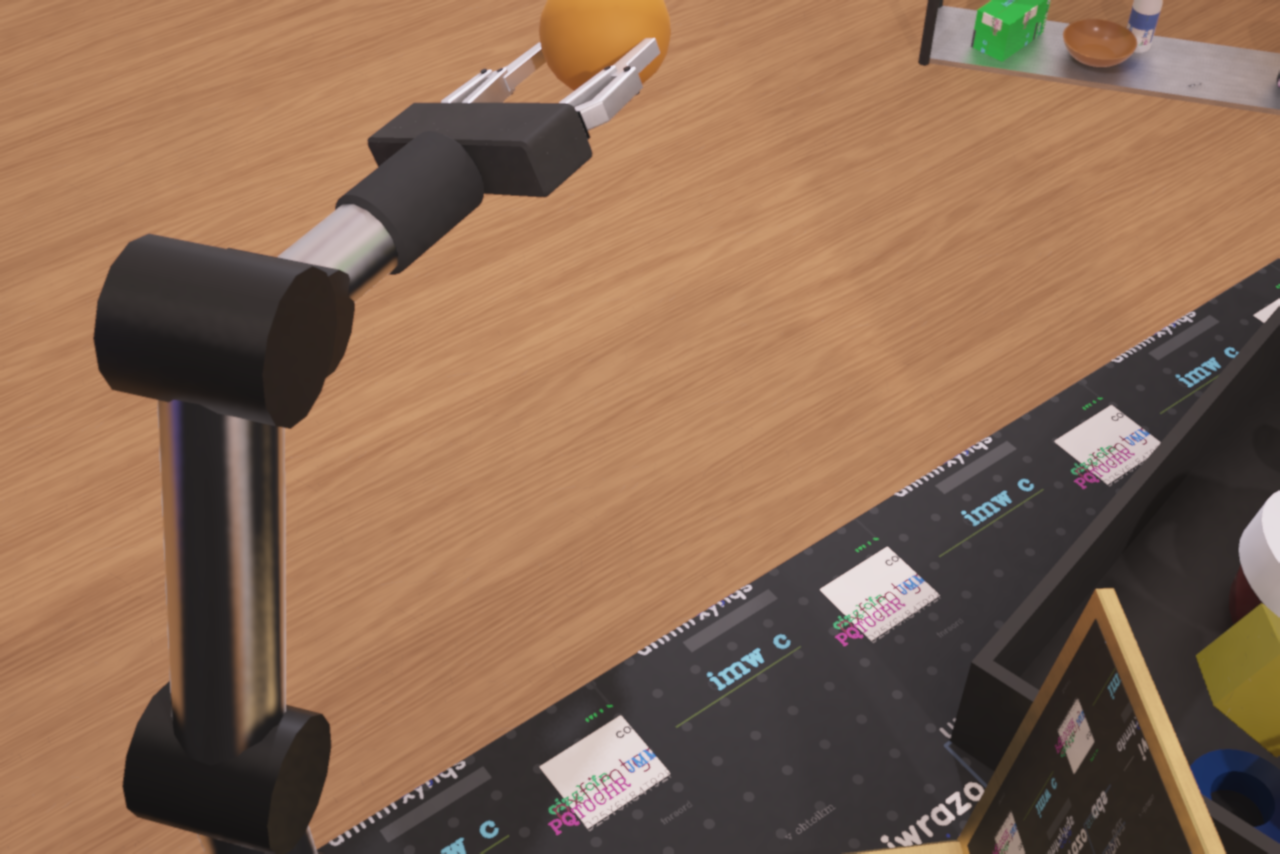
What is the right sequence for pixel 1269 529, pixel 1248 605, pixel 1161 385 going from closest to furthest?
pixel 1269 529 < pixel 1248 605 < pixel 1161 385

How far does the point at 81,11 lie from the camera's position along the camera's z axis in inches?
113.29

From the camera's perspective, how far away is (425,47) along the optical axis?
2.799 m

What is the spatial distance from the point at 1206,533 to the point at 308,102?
6.803 ft

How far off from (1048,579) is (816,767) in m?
0.158

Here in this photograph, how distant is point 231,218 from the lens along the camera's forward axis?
247.0 centimetres

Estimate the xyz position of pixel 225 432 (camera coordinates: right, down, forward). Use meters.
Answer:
(-0.144, 0.002, 0.537)

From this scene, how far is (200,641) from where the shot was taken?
1.889 feet

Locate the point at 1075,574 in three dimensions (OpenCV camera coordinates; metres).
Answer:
(0.236, 0.080, 0.840)

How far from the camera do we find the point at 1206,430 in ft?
3.071

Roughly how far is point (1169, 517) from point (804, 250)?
151.8 cm

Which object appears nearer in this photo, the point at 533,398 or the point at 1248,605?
the point at 1248,605

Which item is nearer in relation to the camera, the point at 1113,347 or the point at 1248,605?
the point at 1248,605

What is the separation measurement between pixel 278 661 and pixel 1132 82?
95.97 inches

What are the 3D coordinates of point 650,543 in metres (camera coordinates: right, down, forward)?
(0.014, 0.152, 2.022)

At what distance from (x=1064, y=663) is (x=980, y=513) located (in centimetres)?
28.5

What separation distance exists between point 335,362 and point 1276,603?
1.652ft

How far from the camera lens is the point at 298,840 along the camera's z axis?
0.634m

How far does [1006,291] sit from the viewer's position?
92.75 inches

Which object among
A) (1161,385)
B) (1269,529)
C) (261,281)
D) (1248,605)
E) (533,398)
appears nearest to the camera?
(261,281)

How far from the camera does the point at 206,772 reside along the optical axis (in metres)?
0.601

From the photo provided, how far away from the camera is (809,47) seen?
9.191 feet

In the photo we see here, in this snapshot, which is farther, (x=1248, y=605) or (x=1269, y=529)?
(x=1248, y=605)
